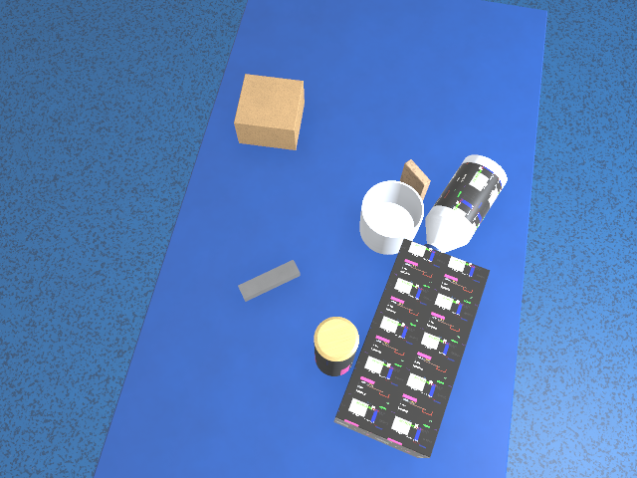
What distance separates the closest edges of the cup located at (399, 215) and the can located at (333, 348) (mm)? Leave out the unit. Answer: 138
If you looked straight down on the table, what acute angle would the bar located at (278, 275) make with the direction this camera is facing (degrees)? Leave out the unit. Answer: 64
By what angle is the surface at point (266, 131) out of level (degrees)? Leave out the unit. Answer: 89
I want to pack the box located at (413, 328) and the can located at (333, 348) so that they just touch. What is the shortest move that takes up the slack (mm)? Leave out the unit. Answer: 4
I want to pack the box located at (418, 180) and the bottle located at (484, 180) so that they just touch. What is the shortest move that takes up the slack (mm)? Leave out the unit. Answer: 20
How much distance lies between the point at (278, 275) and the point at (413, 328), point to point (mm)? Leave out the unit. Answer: 213
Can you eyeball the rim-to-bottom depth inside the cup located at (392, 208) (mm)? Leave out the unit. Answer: 66
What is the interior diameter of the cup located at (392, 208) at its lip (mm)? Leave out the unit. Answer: 81
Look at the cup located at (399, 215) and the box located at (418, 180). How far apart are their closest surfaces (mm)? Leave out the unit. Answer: 16
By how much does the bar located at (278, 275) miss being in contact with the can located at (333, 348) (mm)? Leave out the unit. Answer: 100
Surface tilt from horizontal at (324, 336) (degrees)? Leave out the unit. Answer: 0
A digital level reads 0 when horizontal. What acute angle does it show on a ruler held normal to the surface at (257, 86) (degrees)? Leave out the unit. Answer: 90
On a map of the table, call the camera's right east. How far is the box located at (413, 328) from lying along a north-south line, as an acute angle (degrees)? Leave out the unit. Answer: 23
